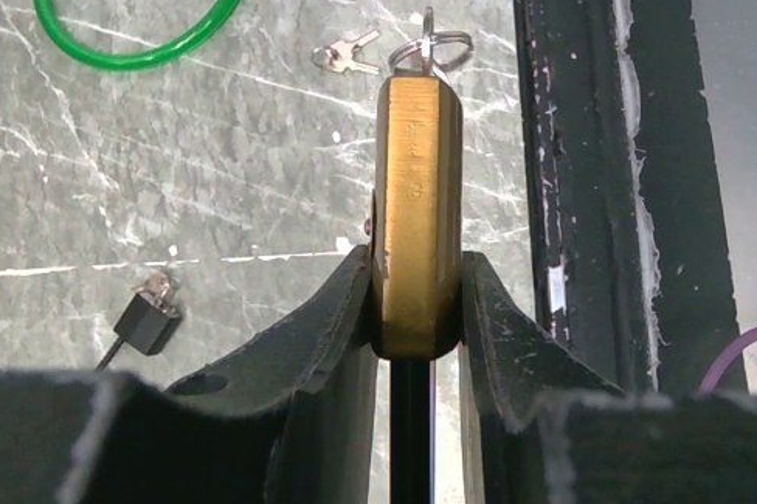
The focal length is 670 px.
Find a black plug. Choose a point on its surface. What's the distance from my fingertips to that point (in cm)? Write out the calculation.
Where the fingertips would meet: pixel (425, 264), depth ≈ 14.9 cm
Black plug: pixel (151, 320), depth ≈ 45.0 cm
Ahead = object depth − fingertip depth = 45.0 − 14.9 = 30.1 cm
Right of the fingertips ≈ -19.8 cm
Down from the fingertips ≈ 7.3 cm
Total distance = √(ahead² + right² + down²) = √(30.1² + (-19.8)² + 7.3²) = 36.8 cm
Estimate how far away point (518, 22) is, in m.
0.496
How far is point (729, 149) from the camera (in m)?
0.449
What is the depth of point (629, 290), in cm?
43.6
